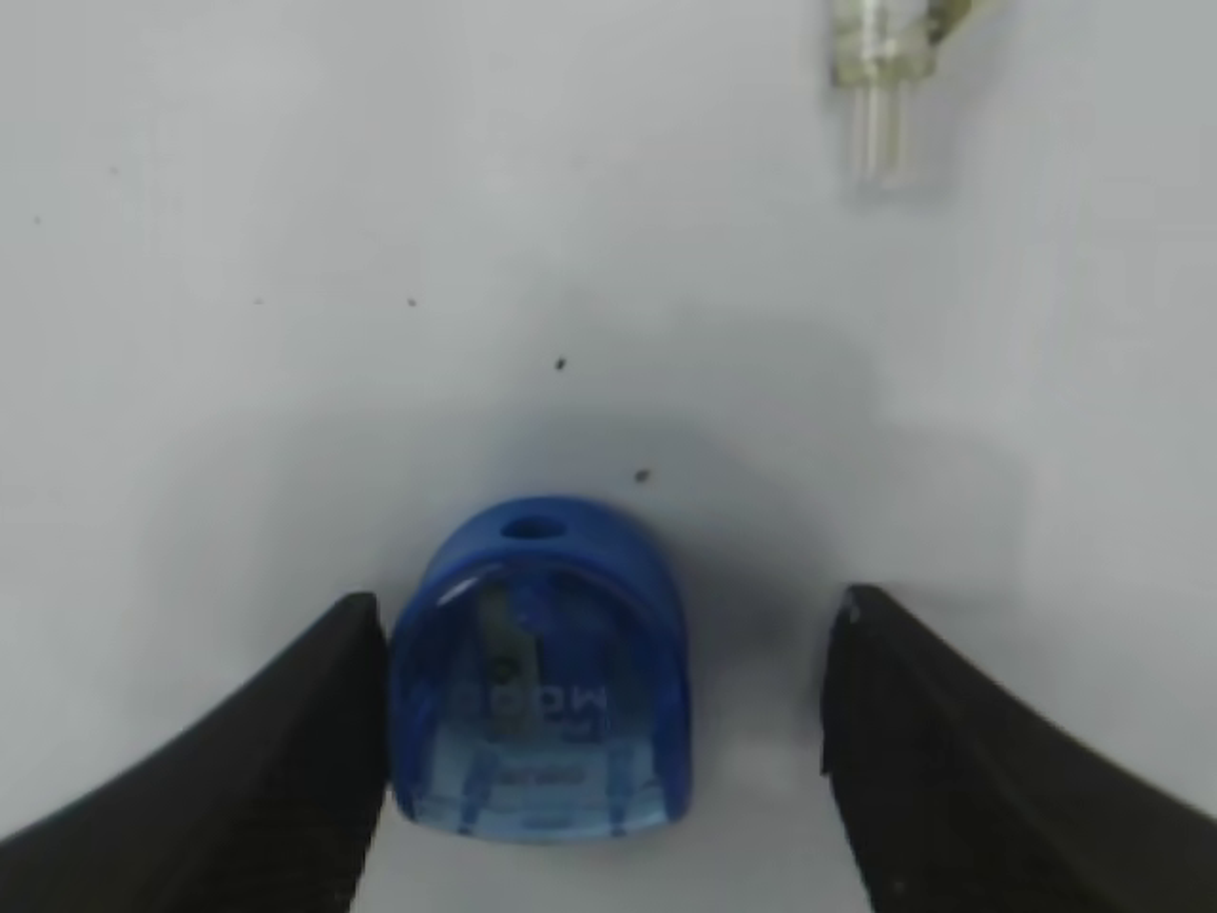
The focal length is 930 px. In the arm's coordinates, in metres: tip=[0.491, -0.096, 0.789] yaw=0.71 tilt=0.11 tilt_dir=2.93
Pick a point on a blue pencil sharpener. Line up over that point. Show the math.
Blue pencil sharpener: at (539, 651)
Where the gripper would land: (603, 616)
Gap right in the image ≈ -0.007 m
Gap up in the image ≈ 0.003 m
Image right, in the arm's axes = (cos(yaw), sin(yaw)) = (cos(0.71), sin(0.71)) = (0.758, 0.652)
Image up, in the arm's axes = (-sin(yaw), cos(yaw)) = (-0.652, 0.758)
Move = gap right × image right + gap up × image up = -0.007 × (0.758, 0.652) + 0.003 × (-0.652, 0.758) = (-0.007, -0.002) m
New position = tip + move = (0.491, -0.096) + (-0.007, -0.002) = (0.484, -0.098) m
Length of the move = √((-0.007)² + (-0.002)²) = 0.007 m
Lined up to begin with (within 0.02 m)? 0.007 < 0.02, so yes
